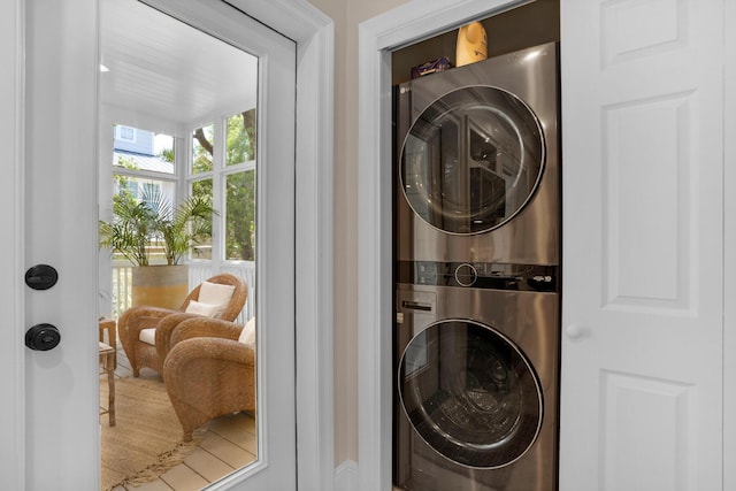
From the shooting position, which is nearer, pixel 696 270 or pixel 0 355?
pixel 0 355

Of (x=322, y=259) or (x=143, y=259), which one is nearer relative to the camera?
(x=143, y=259)

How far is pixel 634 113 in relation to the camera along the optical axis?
1175mm

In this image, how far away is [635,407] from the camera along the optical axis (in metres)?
1.19

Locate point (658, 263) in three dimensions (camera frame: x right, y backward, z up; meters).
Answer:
(0.82, -1.14, -0.05)

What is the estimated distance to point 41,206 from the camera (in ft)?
3.25

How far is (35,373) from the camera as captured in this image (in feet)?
3.22

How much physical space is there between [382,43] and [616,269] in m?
1.21

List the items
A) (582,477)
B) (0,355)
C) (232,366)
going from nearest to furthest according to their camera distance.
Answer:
(0,355) → (582,477) → (232,366)

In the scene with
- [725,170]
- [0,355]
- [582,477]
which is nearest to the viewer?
[0,355]

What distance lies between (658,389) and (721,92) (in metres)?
0.82

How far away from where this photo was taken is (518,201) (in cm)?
139

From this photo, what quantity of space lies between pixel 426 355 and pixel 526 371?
0.40m

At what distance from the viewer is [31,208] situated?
973 mm

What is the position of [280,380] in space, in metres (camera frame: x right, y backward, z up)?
(-0.35, -1.62, -0.54)

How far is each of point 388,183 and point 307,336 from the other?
2.34 feet

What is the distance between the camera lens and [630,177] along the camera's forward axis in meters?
1.18

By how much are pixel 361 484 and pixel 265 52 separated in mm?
1792

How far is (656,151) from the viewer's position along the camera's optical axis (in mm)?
1142

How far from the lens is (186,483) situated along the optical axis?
1.33m

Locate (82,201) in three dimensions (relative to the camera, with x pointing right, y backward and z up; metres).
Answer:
(-0.75, -1.06, 0.11)

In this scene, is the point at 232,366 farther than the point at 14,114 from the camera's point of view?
Yes

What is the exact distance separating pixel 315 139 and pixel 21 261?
102 centimetres
